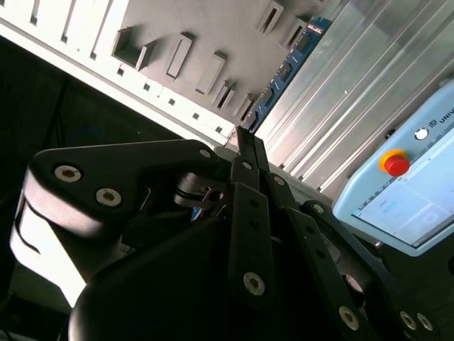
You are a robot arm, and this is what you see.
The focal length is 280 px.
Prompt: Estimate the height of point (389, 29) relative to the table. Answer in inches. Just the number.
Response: 0.0

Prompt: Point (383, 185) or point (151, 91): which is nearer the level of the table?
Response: point (151, 91)

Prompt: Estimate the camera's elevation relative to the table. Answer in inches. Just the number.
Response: 15.4

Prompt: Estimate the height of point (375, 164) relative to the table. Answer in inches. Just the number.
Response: 1.6

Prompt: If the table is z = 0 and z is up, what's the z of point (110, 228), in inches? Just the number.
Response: 13.4

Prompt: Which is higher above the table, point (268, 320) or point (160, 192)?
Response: point (268, 320)

